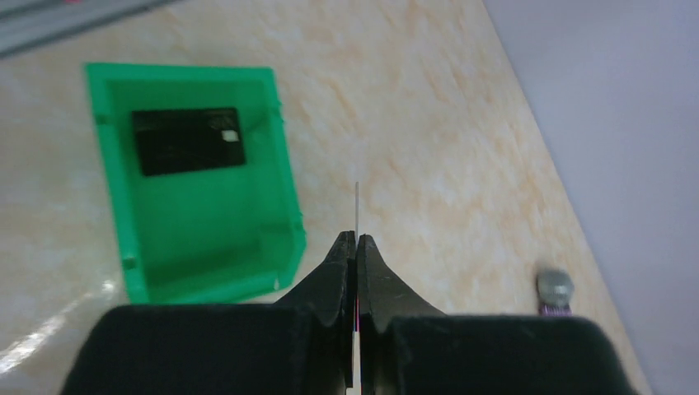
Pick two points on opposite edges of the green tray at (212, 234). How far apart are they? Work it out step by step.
True size ~ 11.5 cm
Edge pixels: (110, 192), (287, 159)
Size in pixels = sqrt((287 - 110)**2 + (192 - 159)**2) = 180 px
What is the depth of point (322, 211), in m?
0.373
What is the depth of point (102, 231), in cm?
27.1
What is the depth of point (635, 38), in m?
0.456
